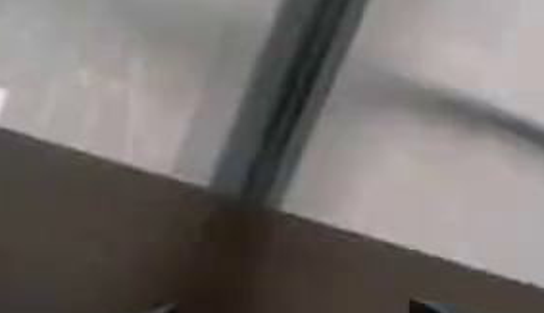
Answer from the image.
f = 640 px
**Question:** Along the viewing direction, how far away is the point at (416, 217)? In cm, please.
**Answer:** 92.1 cm.

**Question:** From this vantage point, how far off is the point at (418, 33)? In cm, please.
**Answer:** 81.7 cm.

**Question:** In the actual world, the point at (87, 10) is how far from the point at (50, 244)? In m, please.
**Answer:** 0.364 m.

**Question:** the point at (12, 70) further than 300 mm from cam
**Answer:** Yes.

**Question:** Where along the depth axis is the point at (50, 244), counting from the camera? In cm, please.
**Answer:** 43.7 cm.

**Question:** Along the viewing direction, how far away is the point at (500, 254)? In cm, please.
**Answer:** 97.3 cm.

